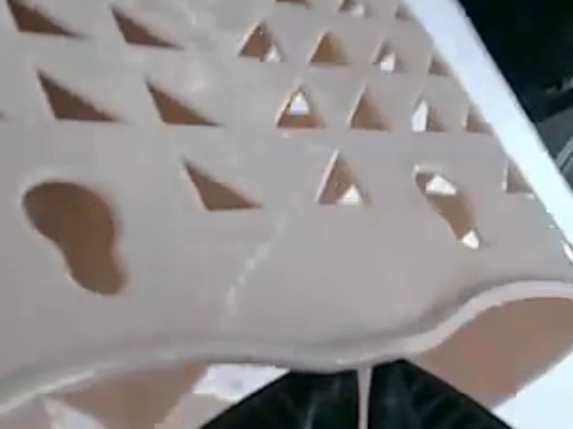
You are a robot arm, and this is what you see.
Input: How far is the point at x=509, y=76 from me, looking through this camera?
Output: 0.661 metres
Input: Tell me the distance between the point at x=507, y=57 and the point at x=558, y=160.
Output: 0.836 metres
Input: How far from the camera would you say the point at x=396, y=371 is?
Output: 0.130 metres
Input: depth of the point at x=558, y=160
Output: 1.430 metres
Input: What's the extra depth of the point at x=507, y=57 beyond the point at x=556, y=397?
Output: 0.327 metres
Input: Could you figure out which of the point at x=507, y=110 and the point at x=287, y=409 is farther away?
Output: The point at x=507, y=110
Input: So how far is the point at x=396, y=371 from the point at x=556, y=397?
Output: 0.218 metres
